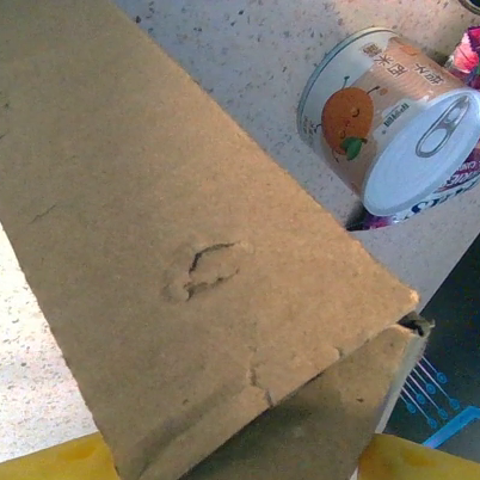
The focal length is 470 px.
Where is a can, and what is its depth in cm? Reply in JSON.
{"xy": [392, 122], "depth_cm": 20.9}
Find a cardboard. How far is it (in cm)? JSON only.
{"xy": [198, 289], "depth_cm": 8.2}
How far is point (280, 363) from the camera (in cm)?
7.2
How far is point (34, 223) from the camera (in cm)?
9.5
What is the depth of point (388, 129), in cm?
21.0
